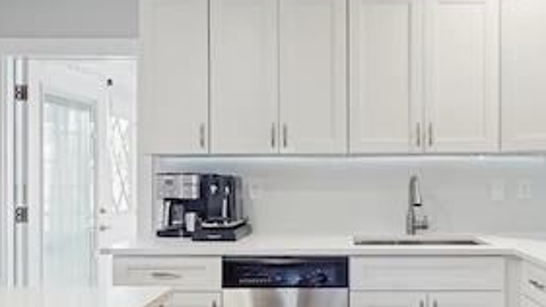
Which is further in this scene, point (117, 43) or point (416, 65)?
point (117, 43)

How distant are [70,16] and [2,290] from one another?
236cm

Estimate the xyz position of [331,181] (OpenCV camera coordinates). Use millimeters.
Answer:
(352, 167, 3448)

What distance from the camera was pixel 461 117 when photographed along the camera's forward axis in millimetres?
3053

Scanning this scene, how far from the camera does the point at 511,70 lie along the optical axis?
2.97m

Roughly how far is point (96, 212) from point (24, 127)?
34.8 inches

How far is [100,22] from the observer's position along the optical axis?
3706 mm

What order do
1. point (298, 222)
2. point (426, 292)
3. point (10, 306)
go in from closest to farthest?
point (10, 306)
point (426, 292)
point (298, 222)

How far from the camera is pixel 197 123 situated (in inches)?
126

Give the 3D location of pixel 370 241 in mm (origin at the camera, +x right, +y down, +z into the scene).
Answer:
(539, 484, 3189)

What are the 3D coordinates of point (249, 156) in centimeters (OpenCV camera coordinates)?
(-11, 2, 325)

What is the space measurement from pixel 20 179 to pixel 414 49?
8.07 feet

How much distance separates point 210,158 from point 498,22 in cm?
174

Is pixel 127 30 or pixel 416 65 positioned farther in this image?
pixel 127 30

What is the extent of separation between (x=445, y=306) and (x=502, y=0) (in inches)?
63.0

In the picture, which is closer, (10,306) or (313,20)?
(10,306)

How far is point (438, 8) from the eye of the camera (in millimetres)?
3084

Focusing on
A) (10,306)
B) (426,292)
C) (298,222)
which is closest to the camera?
(10,306)

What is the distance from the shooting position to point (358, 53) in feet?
10.2

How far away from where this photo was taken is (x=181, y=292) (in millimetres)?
2901

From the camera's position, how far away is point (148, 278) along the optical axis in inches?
115

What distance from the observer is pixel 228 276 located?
2884mm

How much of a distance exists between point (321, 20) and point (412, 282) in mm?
1430
